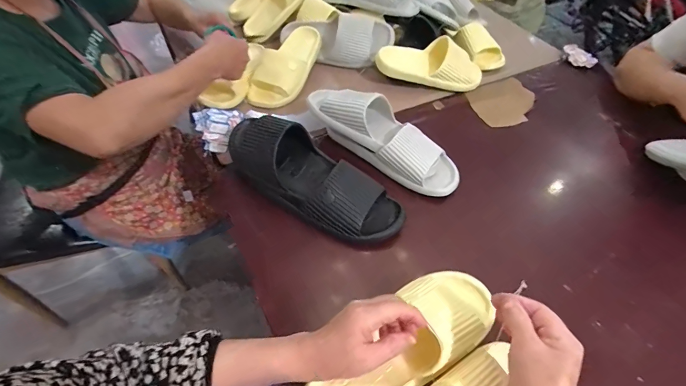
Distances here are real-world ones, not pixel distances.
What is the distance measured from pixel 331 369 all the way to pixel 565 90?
87.3cm

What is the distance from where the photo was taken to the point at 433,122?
737mm

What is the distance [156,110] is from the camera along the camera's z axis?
19.87 inches

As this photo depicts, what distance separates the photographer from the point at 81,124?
466mm

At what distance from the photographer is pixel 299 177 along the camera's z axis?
0.556m

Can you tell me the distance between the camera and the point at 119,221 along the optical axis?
0.799 meters

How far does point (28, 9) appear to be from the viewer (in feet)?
1.935

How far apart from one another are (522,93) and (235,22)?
767 mm

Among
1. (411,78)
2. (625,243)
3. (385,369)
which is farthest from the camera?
(411,78)

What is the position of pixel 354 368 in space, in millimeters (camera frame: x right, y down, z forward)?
(11, 173, 331)

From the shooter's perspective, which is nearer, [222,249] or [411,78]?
[411,78]

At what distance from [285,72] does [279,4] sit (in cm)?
30.0

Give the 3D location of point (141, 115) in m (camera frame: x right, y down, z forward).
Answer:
(-0.300, -0.115, 0.498)

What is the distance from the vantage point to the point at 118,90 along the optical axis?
0.477 meters

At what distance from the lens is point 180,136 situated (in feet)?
3.256

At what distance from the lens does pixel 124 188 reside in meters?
0.795

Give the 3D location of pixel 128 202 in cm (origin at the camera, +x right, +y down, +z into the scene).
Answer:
(-51.8, 2.3, 80.8)

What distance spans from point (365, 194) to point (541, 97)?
1.890 feet

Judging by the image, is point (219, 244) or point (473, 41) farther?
point (219, 244)

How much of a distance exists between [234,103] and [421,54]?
1.463 ft

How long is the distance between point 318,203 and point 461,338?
269mm

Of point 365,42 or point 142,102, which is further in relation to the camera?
point 365,42

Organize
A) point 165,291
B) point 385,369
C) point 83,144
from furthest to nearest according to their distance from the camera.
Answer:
point 165,291
point 83,144
point 385,369
